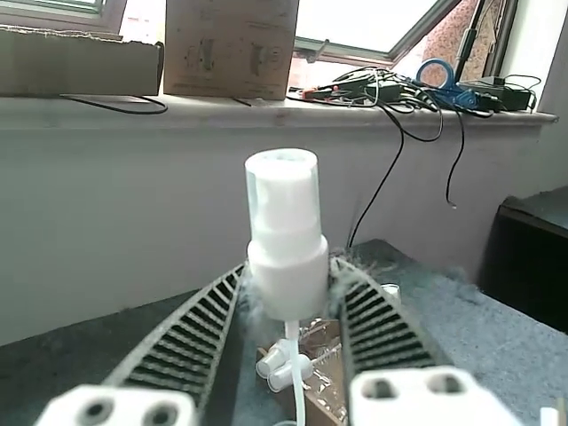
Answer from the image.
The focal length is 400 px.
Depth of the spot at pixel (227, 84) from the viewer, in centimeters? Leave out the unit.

52.9

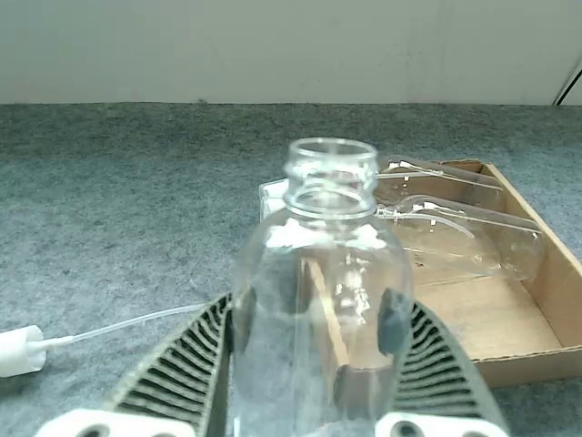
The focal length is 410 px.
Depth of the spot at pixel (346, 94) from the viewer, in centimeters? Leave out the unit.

46.3

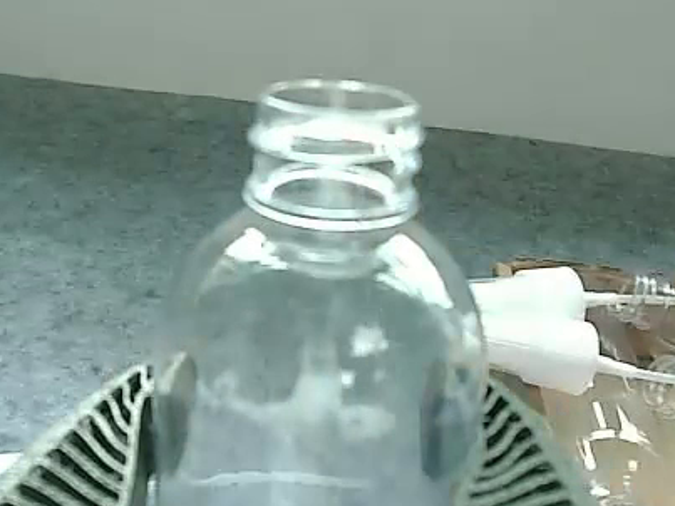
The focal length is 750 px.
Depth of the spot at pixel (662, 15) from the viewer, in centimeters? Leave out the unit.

42.9

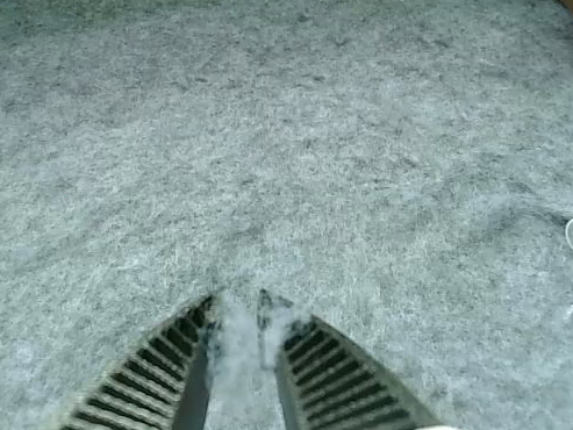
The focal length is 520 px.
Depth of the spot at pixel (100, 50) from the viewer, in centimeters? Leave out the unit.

26.9

